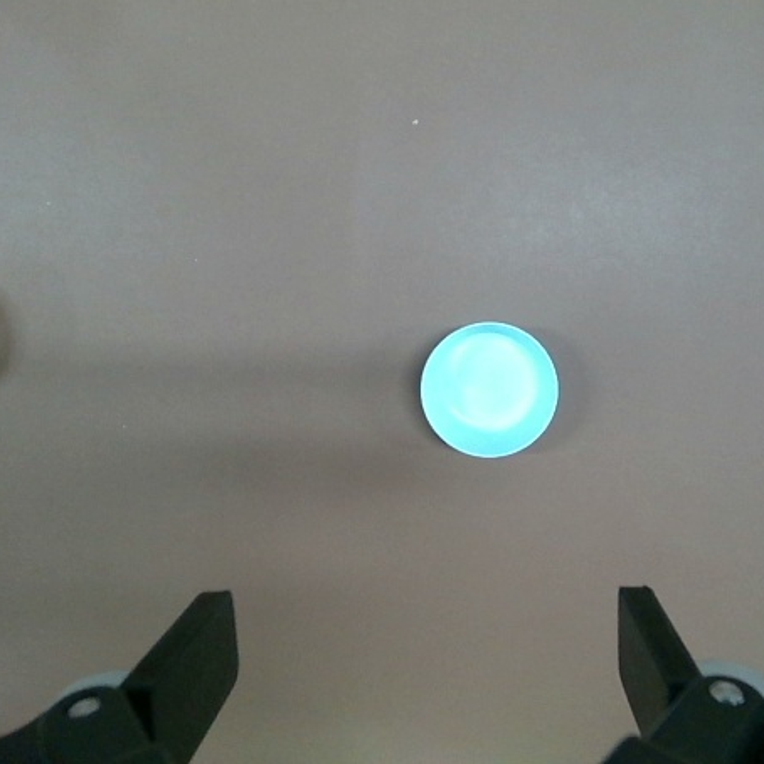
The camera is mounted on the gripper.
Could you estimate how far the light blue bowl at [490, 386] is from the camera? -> 60.5cm.
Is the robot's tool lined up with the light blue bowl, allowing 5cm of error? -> Yep.
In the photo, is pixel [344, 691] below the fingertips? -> Yep.
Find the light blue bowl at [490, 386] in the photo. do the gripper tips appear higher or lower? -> Lower.
